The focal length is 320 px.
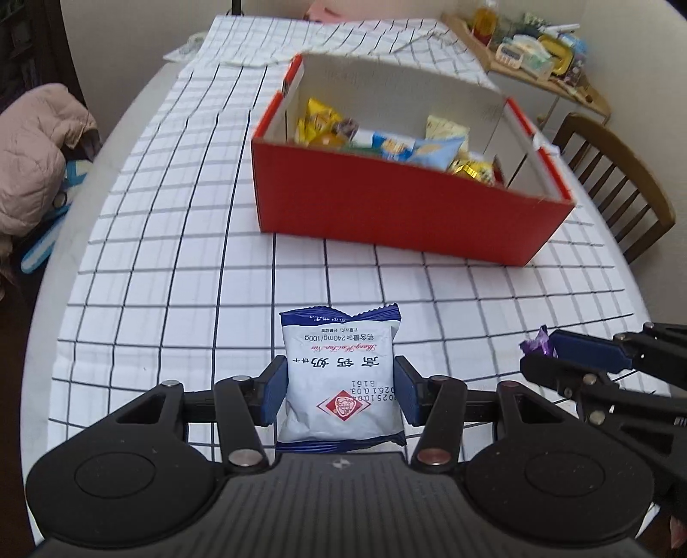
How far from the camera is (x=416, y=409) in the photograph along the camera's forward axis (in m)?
0.104

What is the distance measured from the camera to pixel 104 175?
0.328 metres

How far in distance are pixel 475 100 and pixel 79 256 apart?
51.9 cm

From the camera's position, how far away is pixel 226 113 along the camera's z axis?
411mm

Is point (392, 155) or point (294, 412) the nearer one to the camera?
point (294, 412)

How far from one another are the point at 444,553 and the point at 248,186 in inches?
14.04

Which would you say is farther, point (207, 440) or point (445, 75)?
point (445, 75)

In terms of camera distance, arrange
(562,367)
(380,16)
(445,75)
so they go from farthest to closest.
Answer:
1. (380,16)
2. (445,75)
3. (562,367)

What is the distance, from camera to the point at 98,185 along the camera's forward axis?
31.8cm

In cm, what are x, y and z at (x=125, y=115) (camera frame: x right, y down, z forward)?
(-37.6, -29.9, 40.9)

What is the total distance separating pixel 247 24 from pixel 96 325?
30.50 inches

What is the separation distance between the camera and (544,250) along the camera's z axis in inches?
13.41

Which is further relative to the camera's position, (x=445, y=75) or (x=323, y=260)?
(x=445, y=75)

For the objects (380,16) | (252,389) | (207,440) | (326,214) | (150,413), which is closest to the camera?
(150,413)

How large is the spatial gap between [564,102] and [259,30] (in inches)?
36.36

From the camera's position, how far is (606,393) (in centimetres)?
9.6

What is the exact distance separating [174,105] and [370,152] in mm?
377

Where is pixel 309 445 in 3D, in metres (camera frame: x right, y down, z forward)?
(-0.014, 0.073, 0.134)

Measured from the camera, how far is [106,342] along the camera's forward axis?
227 mm

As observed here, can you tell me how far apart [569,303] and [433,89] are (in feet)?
1.029

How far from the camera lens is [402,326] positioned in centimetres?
27.1

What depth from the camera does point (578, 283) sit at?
32.3 cm

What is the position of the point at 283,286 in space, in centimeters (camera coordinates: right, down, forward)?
(-5.0, 0.0, 27.8)
